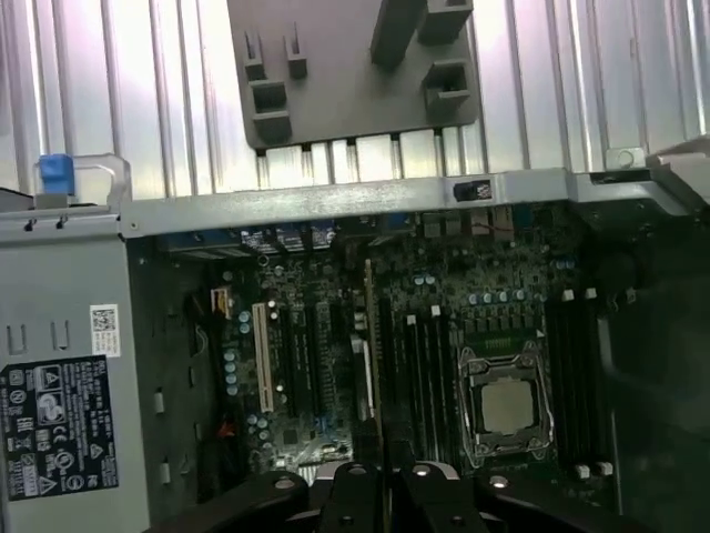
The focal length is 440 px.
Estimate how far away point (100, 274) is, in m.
0.210
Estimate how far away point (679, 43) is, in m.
0.414
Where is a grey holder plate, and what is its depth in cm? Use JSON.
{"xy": [312, 86], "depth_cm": 38.0}
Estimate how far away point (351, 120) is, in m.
0.383
